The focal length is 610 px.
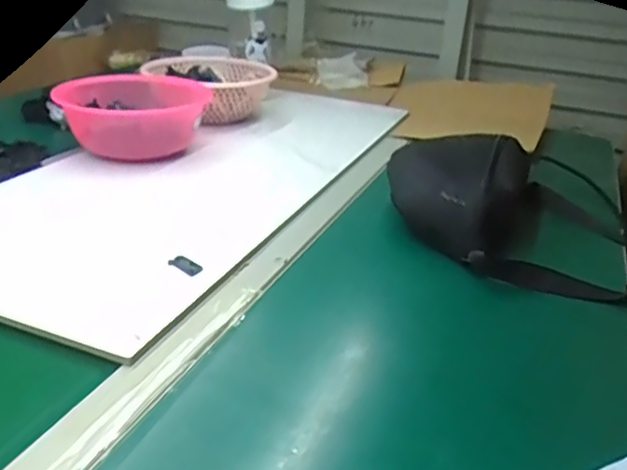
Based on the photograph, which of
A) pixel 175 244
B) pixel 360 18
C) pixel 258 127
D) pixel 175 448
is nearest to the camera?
pixel 175 448

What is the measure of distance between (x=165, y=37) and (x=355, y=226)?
1129mm

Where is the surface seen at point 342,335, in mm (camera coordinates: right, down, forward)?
(23, 77, 469)

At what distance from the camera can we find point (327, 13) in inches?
53.65

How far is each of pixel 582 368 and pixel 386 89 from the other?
735 mm

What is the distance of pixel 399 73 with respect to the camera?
1.174 m

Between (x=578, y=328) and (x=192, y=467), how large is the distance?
1.200ft

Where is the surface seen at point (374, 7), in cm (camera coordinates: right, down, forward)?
(12.6, -46.9, 125.8)

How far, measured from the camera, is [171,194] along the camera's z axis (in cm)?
75.8

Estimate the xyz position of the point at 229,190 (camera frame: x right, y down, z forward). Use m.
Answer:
(-0.105, -0.055, 0.758)

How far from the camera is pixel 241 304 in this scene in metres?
0.506

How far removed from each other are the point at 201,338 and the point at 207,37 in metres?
1.147

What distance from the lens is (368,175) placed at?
26.04 inches

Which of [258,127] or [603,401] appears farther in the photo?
[258,127]

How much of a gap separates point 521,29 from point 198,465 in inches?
39.93

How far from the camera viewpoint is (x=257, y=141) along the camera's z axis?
88.9 cm

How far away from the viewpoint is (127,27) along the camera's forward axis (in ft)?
4.971

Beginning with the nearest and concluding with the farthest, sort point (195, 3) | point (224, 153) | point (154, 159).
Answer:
point (154, 159), point (224, 153), point (195, 3)

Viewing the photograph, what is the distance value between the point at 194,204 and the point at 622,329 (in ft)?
1.568

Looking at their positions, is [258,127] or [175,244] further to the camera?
[258,127]

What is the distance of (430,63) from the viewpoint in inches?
46.22

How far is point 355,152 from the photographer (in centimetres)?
79.3

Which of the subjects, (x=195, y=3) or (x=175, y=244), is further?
(x=195, y=3)
